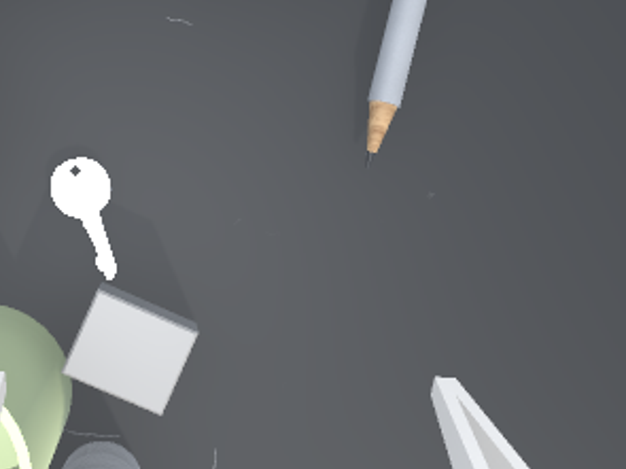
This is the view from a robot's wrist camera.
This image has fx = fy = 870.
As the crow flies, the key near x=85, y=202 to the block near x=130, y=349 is 0.059 m.
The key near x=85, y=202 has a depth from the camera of 0.323 m.
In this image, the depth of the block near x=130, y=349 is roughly 0.308 m.
